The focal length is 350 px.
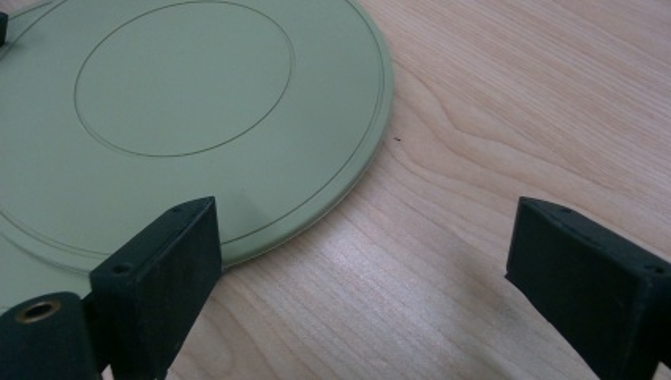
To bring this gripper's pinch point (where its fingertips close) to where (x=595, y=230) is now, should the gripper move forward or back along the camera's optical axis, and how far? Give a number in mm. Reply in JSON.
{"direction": "back", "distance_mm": 45}

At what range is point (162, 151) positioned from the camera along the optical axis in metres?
0.112

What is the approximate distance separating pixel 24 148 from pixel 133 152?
3.4 cm

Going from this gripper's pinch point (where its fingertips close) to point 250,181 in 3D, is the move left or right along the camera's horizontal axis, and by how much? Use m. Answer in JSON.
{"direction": "left", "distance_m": 0.038}

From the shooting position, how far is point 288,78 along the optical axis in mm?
130

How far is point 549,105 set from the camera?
14.5 centimetres

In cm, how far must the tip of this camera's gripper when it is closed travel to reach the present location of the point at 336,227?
1.3

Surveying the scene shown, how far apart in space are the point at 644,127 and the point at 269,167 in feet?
0.498

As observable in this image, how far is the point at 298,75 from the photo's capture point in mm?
131

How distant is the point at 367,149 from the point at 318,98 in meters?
0.025

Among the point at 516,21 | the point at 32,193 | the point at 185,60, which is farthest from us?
the point at 516,21

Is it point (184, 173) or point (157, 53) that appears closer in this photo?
point (184, 173)

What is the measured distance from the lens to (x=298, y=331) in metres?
0.105

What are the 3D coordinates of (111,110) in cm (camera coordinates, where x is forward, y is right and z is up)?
(12.0, -7.9, 2.8)

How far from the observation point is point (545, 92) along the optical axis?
5.84 inches

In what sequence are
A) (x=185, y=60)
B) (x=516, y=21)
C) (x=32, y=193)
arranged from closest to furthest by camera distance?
(x=32, y=193), (x=185, y=60), (x=516, y=21)

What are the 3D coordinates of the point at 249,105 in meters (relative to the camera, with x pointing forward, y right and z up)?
(0.123, -0.031, 0.030)

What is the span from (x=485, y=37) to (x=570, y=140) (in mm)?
64

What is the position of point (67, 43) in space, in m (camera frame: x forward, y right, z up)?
(0.136, -0.106, 0.058)

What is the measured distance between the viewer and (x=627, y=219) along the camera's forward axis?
121 mm

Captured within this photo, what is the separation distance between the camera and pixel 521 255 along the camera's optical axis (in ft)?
0.270

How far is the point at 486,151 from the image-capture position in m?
0.134

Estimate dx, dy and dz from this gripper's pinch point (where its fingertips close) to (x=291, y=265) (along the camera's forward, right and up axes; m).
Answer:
(0.002, -0.023, -0.019)

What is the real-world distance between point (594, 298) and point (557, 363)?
52 mm

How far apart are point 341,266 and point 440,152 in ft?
0.195

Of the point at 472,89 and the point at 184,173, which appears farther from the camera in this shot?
the point at 472,89

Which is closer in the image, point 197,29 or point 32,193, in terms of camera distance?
point 32,193
